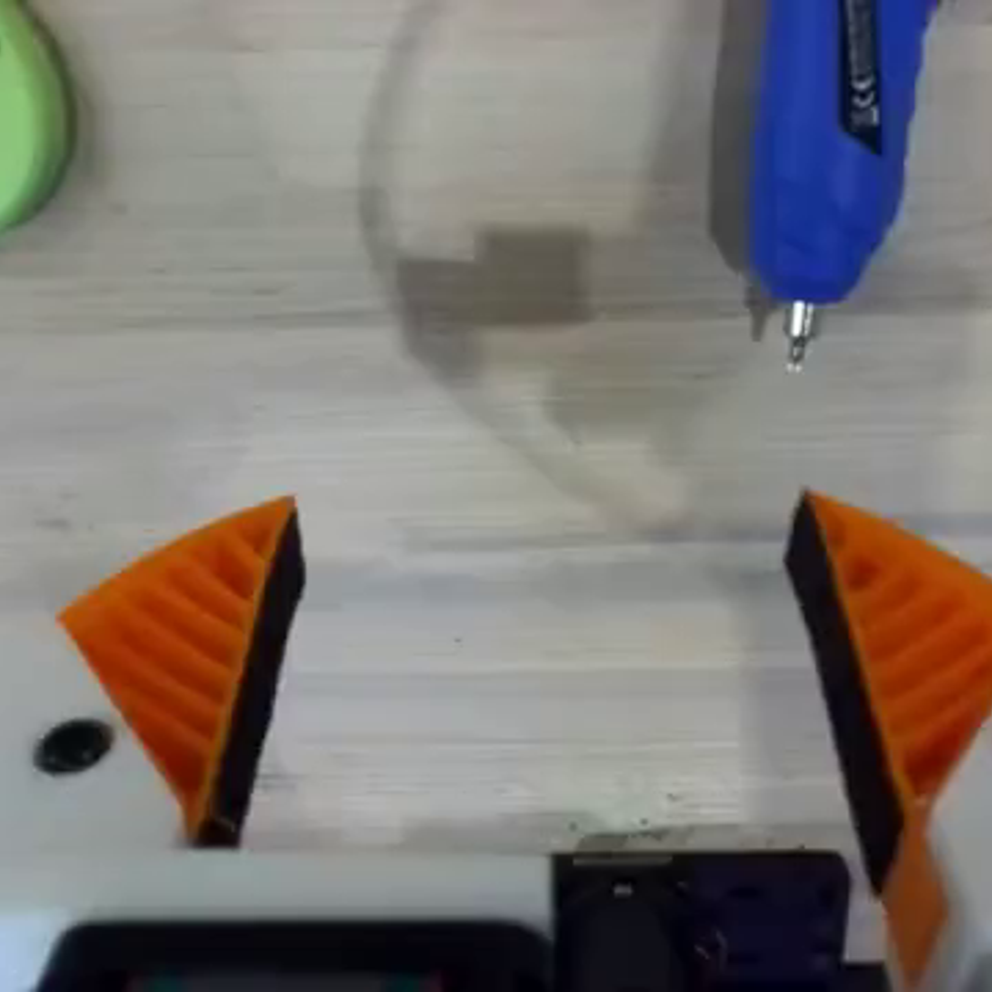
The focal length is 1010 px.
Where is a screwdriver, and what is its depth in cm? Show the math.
Position in the image: (839, 42)
Edges: (753, 170), (903, 191)
Span in pixels = √((903 - 753)² + (191 - 170)²) = 151 px
Real span ≈ 4.5 cm
Distance from the camera = focal length × real span / span in pixels = 1010 × 4.5 / 151 = 30.1 cm
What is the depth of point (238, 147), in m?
0.334
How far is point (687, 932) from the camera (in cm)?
43.7
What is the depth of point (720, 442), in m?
0.371
